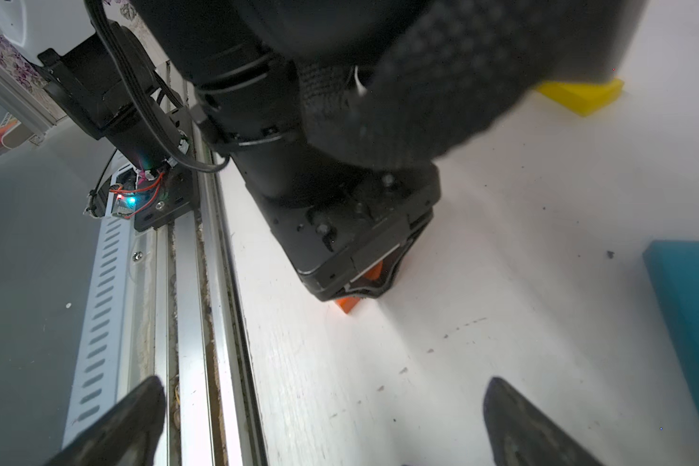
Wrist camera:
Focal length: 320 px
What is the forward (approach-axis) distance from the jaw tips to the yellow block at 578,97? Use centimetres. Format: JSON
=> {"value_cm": 18.9}
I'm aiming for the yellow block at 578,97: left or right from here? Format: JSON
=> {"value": "right"}
